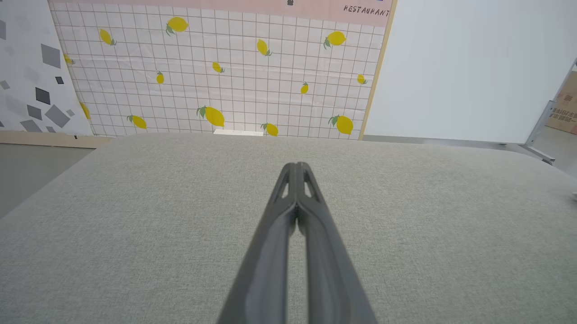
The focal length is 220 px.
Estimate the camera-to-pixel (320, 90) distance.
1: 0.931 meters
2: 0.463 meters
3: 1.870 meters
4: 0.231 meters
1

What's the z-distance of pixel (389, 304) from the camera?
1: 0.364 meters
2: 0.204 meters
2

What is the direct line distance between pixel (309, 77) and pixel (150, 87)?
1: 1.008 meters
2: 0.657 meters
2

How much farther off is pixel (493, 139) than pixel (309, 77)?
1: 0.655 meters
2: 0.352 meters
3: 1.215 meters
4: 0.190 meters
2

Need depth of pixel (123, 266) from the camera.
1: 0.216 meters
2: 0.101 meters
1

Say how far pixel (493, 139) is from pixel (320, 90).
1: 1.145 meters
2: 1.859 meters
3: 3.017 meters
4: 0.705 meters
1

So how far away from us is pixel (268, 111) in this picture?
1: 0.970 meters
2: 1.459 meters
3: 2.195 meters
1

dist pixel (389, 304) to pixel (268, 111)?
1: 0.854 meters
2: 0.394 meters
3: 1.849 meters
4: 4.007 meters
1

